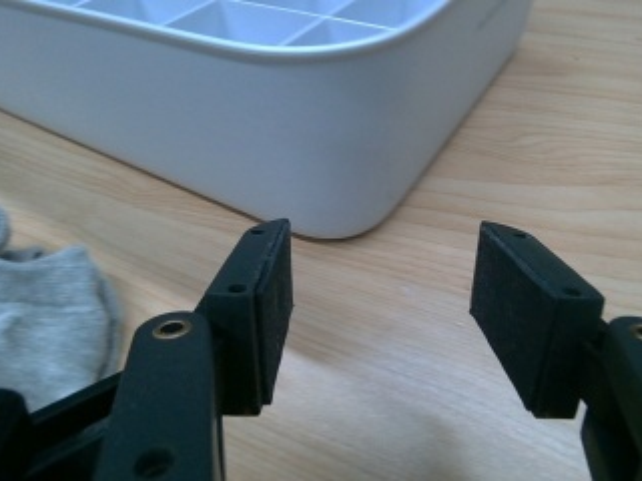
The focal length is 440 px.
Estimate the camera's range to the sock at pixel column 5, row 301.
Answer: ~15.7cm
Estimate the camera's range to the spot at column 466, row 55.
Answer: ~17.0cm
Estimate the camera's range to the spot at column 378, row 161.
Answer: ~14.3cm
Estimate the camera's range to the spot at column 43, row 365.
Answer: ~14.1cm
